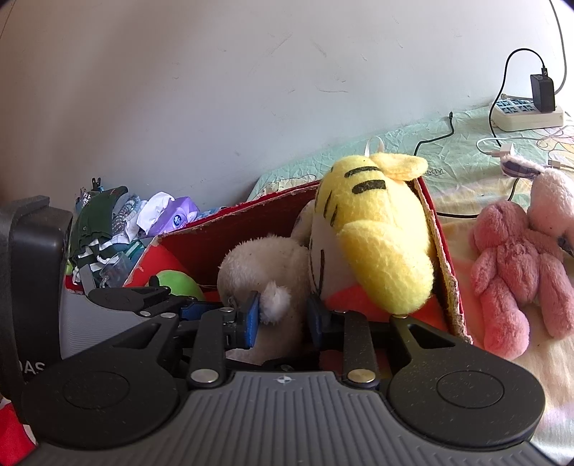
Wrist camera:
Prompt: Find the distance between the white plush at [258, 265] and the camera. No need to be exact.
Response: 15 centimeters

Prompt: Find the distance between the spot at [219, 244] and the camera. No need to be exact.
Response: 28 centimeters

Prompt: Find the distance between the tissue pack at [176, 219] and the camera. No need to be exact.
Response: 62 centimeters

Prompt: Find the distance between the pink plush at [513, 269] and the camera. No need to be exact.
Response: 15 centimeters

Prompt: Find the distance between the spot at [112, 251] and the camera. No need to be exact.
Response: 58 centimeters

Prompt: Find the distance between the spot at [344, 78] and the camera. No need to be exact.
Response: 48 centimeters

